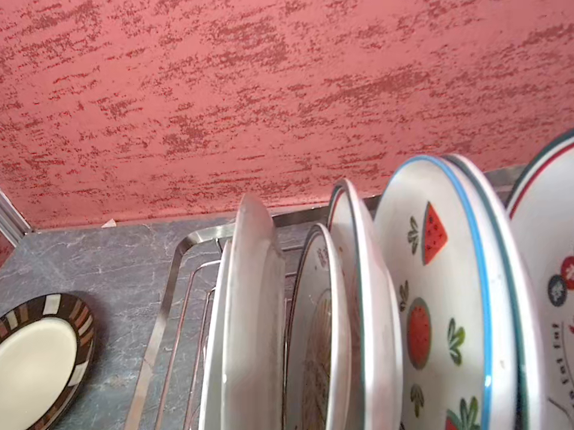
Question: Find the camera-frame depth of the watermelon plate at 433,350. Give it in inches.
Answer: ~9.3 in

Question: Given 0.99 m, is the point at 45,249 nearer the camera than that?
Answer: yes

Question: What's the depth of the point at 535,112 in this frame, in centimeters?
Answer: ~46.3 cm

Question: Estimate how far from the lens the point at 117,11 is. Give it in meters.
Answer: ~0.438 m

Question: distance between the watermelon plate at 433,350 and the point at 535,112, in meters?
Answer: ~0.313 m

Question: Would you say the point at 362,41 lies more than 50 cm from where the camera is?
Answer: no

